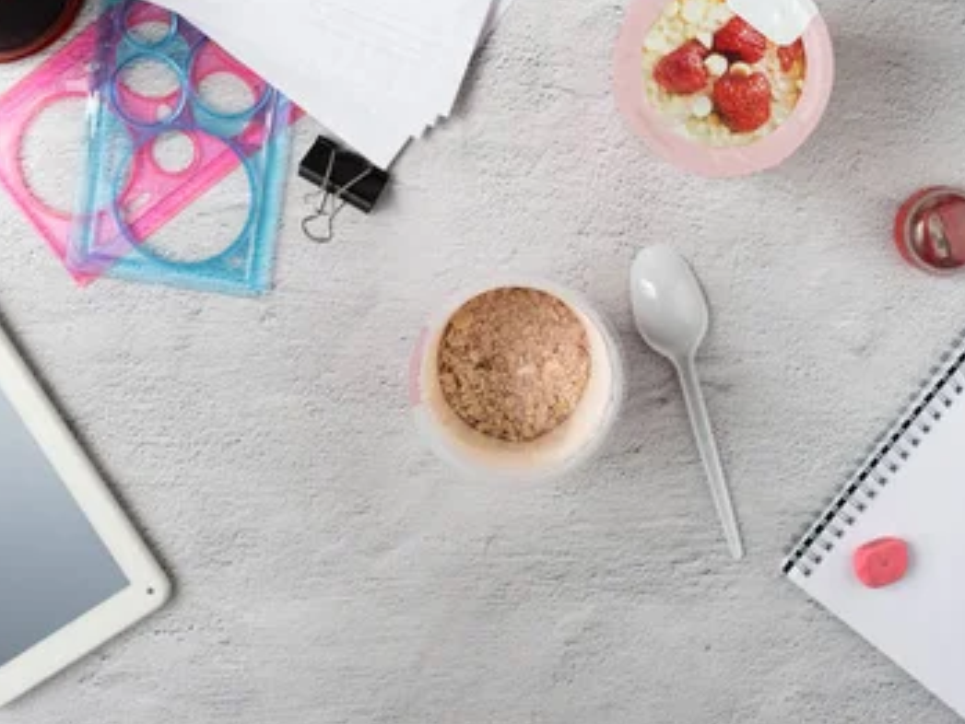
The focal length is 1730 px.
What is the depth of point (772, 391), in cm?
86.7
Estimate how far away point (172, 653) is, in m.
0.87
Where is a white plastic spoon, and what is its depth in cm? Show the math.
Position in the image: (678, 344)
Opposite edges: (653, 247), (739, 556)
Apparent span = √((739 - 653)² + (556 - 247)²) = 321 px
Real span ≈ 15.8 cm
Depth = focal length · real span / apparent span = 1730 · 15.8 / 321 = 85.2 cm
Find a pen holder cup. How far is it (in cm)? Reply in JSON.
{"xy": [9, 4], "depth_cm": 80.5}
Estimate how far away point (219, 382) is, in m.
0.87
